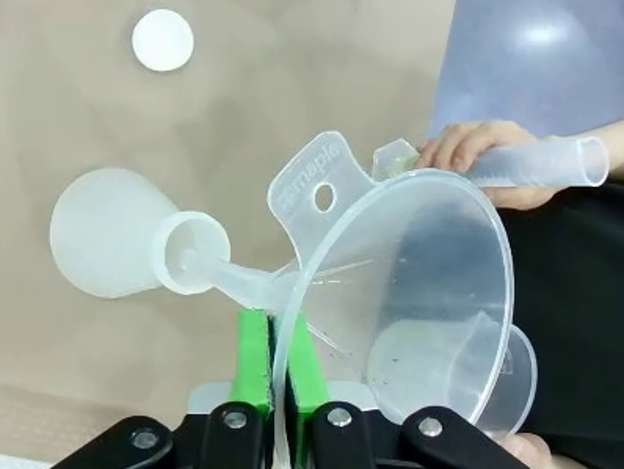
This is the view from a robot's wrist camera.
Question: The surface at 497,74 or the white round cap near 166,39, which one's closer?
Answer: white round cap near 166,39

Question: The surface at 52,198 or the surface at 237,167, which one's closer?
Answer: surface at 52,198

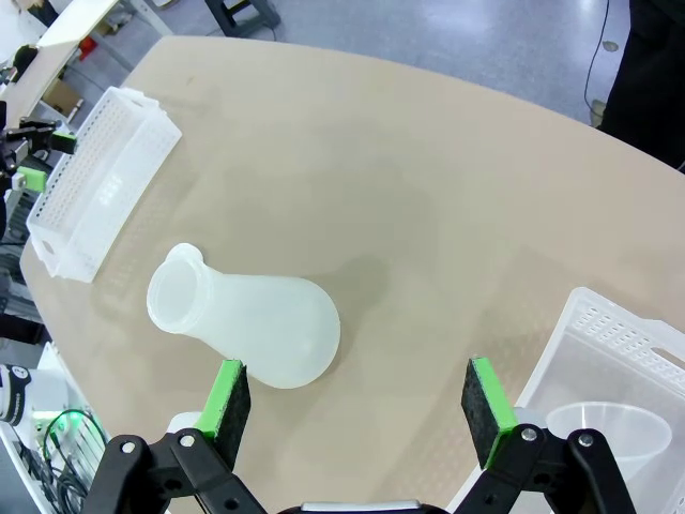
Question: The surface at 577,443 or the surface at 214,77, which one's closer?
Answer: surface at 577,443

Question: The surface at 109,75 or the flask near 252,326, which one's closer?
Answer: flask near 252,326

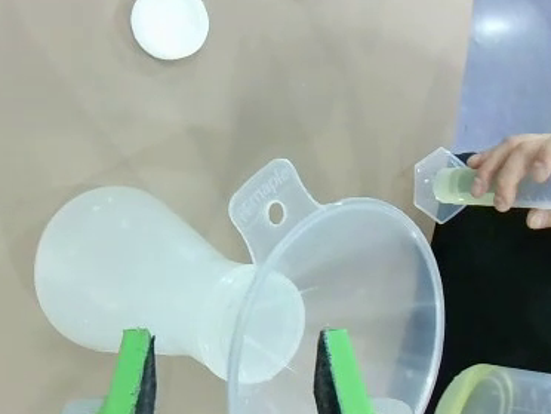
Question: The surface at 545,113 or the liquid near 474,396, which one's closer?
Answer: liquid near 474,396

Question: The surface at 514,180 or the funnel near 353,304, which one's closer?
Answer: funnel near 353,304

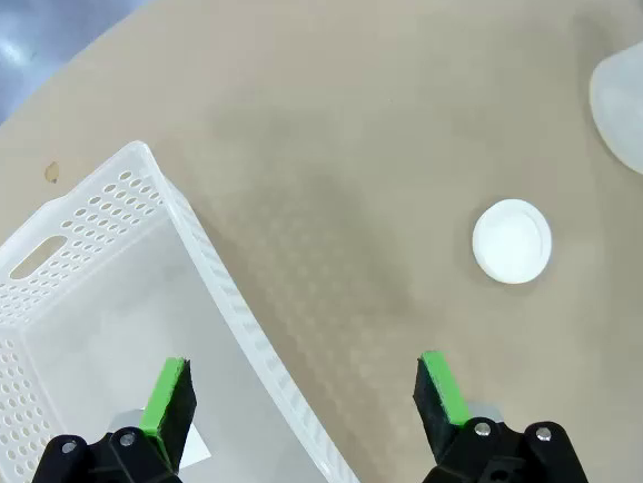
Question: The surface at 102,130 or the round white lid near 511,243, which one's closer?
Answer: round white lid near 511,243

